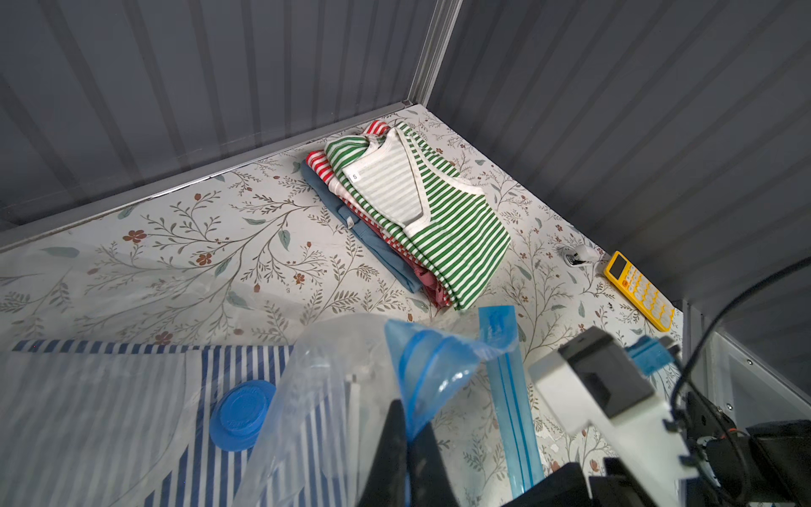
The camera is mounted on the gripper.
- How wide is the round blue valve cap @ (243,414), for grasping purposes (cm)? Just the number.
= 5
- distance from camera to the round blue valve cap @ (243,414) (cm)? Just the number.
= 24
